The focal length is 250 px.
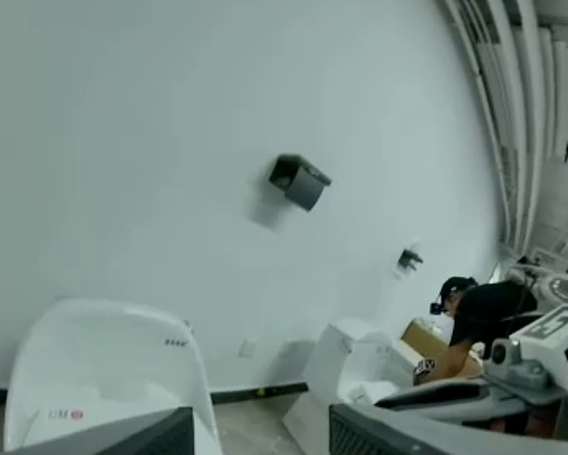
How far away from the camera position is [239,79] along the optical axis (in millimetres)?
721

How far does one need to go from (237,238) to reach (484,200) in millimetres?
2873

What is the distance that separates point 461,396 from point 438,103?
1716 millimetres

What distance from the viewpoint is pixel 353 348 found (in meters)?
0.903

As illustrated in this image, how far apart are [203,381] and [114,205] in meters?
0.517

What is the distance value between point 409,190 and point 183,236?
4.088ft

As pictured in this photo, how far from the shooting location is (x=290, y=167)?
809 millimetres

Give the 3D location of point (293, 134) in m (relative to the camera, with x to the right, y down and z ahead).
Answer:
(0.036, -0.324, 0.875)

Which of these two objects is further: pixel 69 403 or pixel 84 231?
pixel 84 231

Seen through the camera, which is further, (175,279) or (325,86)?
(325,86)

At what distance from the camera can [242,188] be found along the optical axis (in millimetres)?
815

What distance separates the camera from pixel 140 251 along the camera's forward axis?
0.662 meters

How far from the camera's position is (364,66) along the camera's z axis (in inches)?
38.65

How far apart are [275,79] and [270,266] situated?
65.1 centimetres

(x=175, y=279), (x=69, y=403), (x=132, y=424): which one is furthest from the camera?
(x=175, y=279)

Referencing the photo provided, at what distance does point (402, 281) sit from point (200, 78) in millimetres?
1684

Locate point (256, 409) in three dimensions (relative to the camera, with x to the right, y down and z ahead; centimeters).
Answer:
(-13.2, 90.8, 102.2)

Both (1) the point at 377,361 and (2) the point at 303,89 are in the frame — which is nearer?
(2) the point at 303,89

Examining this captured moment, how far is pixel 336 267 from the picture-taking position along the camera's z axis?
1.194 metres

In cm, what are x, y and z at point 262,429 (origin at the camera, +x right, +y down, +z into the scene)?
(-8.8, 93.7, 91.2)

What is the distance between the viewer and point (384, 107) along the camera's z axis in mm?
1108

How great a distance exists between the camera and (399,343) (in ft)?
5.496

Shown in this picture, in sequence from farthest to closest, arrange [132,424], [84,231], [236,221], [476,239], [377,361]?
[476,239] → [377,361] → [236,221] → [84,231] → [132,424]
